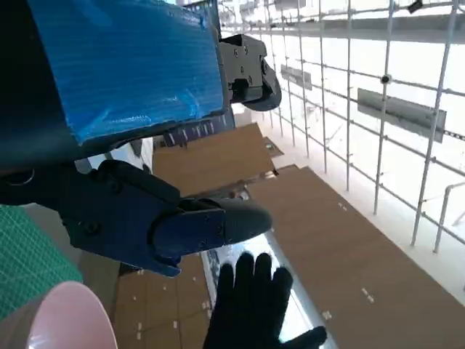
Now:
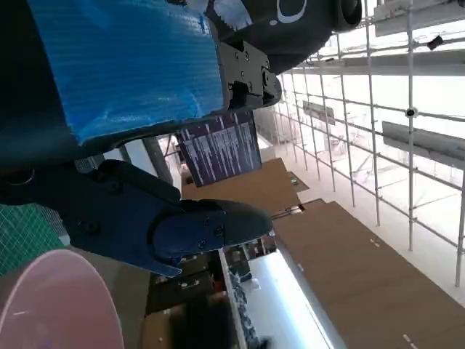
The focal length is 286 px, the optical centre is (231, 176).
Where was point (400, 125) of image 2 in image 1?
[375, 92]
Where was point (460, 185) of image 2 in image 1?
[424, 152]
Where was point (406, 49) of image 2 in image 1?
[386, 13]
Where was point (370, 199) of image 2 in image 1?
[341, 165]
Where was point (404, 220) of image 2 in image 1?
[371, 186]
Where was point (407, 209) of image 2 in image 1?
[374, 175]
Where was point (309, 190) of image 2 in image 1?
[283, 156]
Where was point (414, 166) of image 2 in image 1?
[384, 133]
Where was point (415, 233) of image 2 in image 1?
[380, 197]
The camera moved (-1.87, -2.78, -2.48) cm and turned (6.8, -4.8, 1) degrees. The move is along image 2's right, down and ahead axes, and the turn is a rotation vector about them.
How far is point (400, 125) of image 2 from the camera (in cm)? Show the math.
Same point in image 1: (375, 92)
Lens distortion: small
Corrected for the turn = (375, 92) rotated by (-6.8, 4.8, -1) degrees = (400, 122)
Parallax in y = 122 − 125 = -3 px, too small to triangulate
Depth ≈ 304.9 cm
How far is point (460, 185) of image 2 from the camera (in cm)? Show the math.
Same point in image 1: (424, 152)
Lens distortion: small
Corrected for the turn = (424, 152) rotated by (-6.8, 4.8, -1) degrees = (460, 182)
Parallax in y = 182 − 185 = -3 px, too small to triangulate
Depth ≈ 259.5 cm
